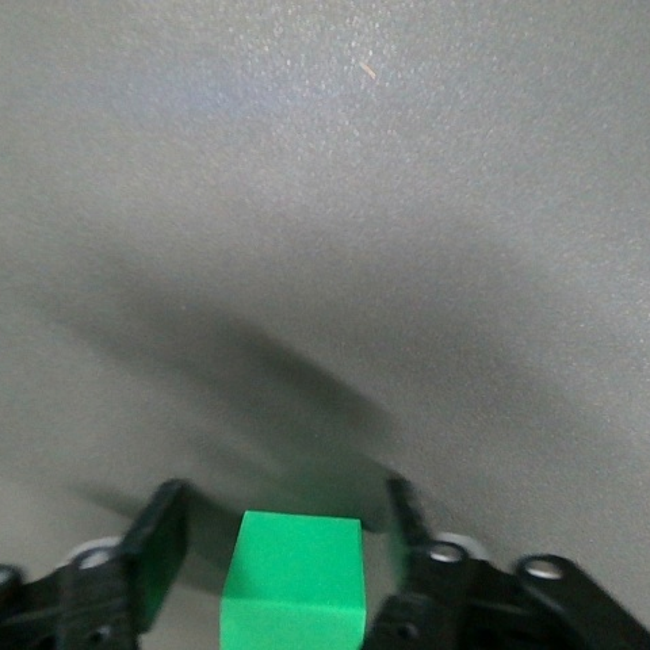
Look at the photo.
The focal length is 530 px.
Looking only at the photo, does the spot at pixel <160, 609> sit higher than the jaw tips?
no
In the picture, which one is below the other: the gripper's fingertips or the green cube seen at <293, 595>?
the green cube seen at <293, 595>
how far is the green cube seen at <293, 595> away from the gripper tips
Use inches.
1.6 inches
